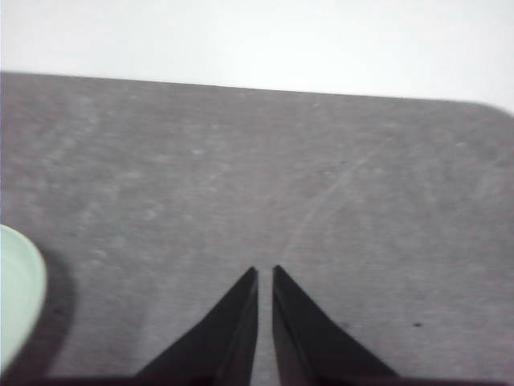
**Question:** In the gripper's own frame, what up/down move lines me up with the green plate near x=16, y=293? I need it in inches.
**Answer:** 3.3 down

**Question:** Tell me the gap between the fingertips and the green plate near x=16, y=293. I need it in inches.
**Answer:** 8.5

